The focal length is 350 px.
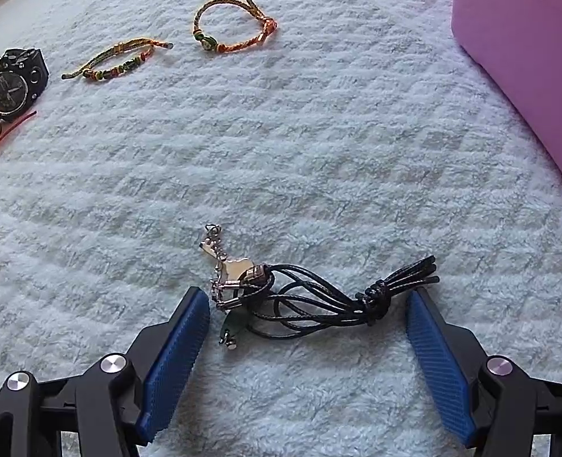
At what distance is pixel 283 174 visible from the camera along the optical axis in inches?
5.66

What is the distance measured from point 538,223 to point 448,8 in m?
0.19

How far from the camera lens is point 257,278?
11.7cm

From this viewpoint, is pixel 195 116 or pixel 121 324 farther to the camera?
pixel 195 116

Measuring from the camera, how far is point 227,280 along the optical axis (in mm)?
121

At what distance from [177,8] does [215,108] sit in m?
0.15

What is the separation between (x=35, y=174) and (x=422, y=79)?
22.4 cm

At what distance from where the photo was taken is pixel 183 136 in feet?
0.53

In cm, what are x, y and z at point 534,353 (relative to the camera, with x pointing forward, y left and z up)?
(9.5, -8.9, -4.6)

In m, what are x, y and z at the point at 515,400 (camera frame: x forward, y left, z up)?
(0.059, -0.052, -0.040)

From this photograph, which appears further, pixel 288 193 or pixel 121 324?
pixel 288 193

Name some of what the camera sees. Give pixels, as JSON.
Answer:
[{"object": "watch", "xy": [12, 84]}]

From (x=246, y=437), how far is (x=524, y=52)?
7.76 inches

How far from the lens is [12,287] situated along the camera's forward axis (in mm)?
130

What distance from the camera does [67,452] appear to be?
0.09 m

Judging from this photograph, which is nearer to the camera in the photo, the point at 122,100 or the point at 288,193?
the point at 288,193

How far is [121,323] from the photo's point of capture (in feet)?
0.39

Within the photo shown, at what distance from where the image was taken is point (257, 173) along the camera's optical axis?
145mm
